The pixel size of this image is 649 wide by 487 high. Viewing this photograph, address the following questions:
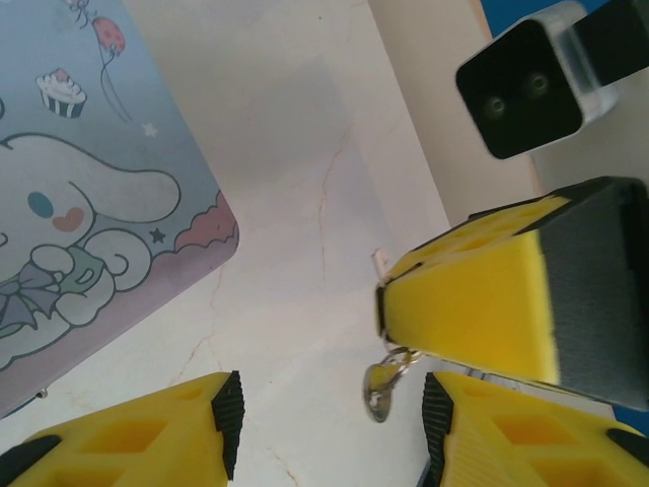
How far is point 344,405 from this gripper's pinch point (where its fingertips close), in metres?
0.239

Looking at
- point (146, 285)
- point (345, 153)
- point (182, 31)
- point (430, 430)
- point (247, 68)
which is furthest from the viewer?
point (345, 153)

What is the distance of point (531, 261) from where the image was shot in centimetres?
8.9

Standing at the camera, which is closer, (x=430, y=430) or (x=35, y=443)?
(x=35, y=443)

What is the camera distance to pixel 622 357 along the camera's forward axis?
0.315 feet

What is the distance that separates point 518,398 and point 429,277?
0.032 metres

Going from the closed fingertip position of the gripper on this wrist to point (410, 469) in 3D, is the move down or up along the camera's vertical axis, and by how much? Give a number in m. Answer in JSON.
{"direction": "down", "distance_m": 0.173}

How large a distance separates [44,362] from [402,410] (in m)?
0.328

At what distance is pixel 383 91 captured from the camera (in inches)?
20.35

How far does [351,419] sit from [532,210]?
254 mm

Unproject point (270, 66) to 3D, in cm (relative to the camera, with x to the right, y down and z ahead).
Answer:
(-4.8, -15.1, 34.3)

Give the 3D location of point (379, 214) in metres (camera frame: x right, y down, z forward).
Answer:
(0.059, -0.029, 0.432)

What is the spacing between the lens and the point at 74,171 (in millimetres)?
127

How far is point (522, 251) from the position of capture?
9.0 centimetres

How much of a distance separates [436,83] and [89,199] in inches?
21.79

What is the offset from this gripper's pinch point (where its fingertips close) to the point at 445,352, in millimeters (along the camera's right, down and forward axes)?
(27, -9, 0)

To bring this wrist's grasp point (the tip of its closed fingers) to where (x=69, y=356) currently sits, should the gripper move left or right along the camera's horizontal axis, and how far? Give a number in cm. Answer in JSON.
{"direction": "left", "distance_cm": 7.6}

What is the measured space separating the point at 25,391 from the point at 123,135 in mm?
87

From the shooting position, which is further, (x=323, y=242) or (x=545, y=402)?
(x=323, y=242)

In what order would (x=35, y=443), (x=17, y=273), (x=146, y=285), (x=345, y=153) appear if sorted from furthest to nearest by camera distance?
(x=345, y=153), (x=146, y=285), (x=17, y=273), (x=35, y=443)

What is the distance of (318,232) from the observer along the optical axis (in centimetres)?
34.1

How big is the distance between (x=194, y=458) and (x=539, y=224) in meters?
0.088

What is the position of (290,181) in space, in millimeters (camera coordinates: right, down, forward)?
(-29, -50, 329)

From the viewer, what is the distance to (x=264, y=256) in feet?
0.936

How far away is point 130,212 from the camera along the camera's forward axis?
0.138 m

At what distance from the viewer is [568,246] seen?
0.094 metres
